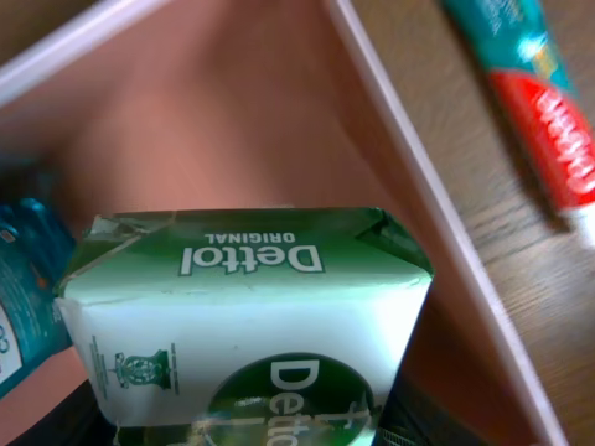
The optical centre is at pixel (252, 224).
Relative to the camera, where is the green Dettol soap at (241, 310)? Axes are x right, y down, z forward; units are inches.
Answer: (-0.1, 0.5, 2.1)
